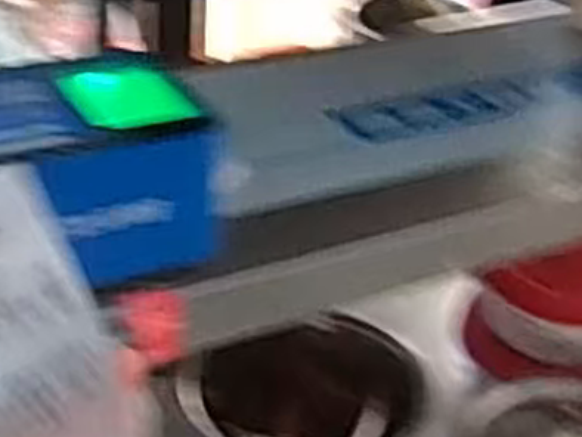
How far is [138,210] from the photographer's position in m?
0.644

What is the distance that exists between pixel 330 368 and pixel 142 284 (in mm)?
396

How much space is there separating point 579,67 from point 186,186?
557 mm

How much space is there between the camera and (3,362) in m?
0.289

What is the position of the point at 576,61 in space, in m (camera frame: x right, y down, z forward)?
(0.269, -0.148, 1.100)

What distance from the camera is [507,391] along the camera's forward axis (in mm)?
900

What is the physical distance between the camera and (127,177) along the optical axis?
2.095 ft

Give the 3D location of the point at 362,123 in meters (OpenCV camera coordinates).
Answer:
(0.054, -0.072, 0.892)

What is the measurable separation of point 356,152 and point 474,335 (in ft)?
0.853

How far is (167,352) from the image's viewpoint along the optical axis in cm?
64.9

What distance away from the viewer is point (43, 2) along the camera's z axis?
1.298 meters

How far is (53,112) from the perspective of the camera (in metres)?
0.665

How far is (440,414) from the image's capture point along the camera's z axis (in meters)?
0.913

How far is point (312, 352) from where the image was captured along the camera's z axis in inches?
41.68

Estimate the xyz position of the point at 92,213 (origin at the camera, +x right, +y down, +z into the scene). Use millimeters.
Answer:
(-104, -3, 627)
